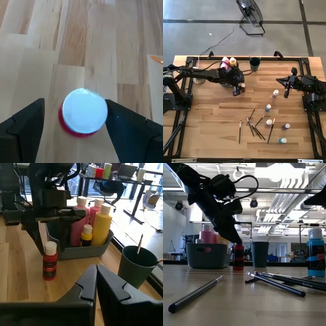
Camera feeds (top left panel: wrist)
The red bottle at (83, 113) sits 2cm from the gripper's fingertips.
